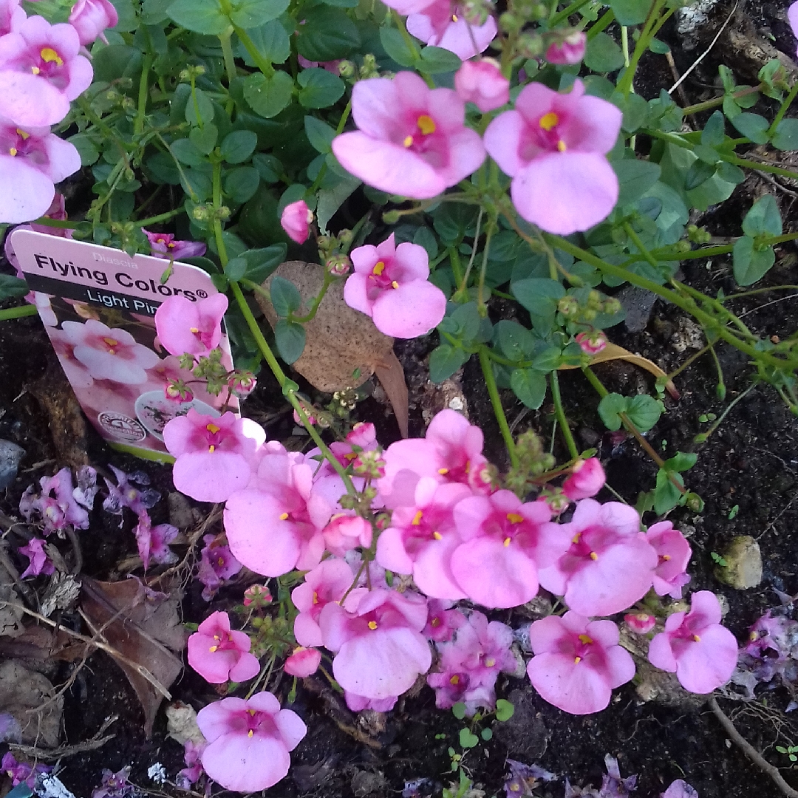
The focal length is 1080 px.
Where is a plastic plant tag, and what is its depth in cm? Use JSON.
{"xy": [117, 335], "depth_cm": 30.2}
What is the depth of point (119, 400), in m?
0.325
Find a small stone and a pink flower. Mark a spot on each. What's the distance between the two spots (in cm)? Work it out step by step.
Small stone: pixel (741, 564), depth ~ 34.6 cm
Pink flower: pixel (558, 157), depth ~ 21.9 cm
Difference across the image ~ 12.8 cm
Depth difference = 34.6 - 21.9 = 12.7 cm
Distance = sqrt(difference across the image**2 + depth difference**2) = sqrt(12.8**2 + 12.7**2) = 18.0 cm
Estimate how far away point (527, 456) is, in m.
0.231
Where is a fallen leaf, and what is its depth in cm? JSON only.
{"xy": [340, 340], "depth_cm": 32.4}
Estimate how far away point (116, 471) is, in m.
0.344
